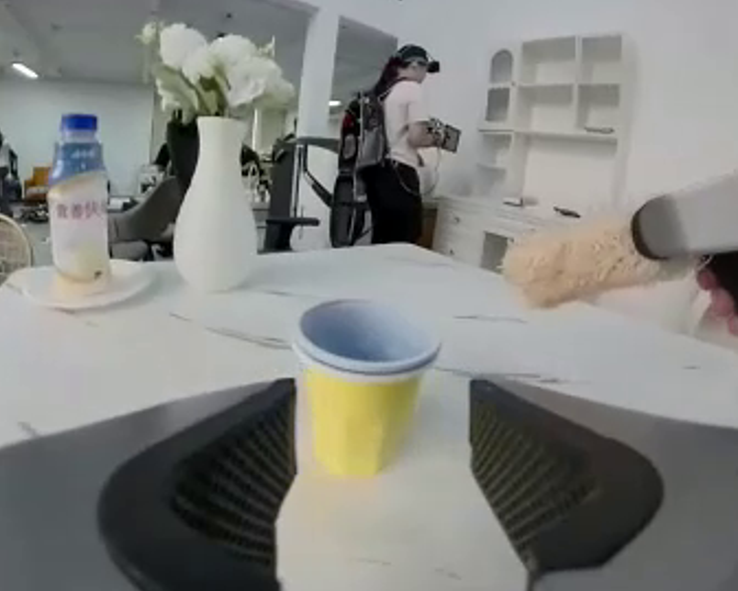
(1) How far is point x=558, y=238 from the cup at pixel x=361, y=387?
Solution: approx. 10.4 cm
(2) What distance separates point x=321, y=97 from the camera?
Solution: approx. 258.3 cm
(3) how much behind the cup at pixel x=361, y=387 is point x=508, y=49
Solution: approx. 161.1 cm
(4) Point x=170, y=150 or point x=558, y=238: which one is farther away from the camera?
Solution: point x=170, y=150
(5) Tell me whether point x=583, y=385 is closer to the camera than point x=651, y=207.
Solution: nope
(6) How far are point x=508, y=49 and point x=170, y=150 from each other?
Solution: approx. 220.9 cm
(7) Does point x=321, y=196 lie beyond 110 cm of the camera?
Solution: yep
